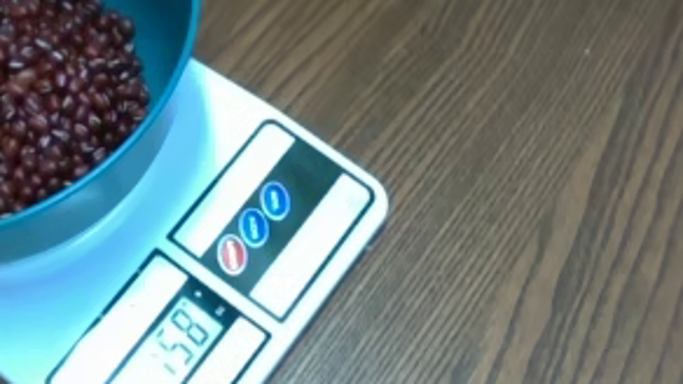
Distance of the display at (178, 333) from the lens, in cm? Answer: 27.3
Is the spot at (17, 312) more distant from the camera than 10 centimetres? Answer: Yes.
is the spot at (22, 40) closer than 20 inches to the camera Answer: Yes.
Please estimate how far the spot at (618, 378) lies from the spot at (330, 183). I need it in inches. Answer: 5.1
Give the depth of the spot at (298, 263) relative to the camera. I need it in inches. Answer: 11.6
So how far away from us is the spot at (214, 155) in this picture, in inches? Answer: 12.0
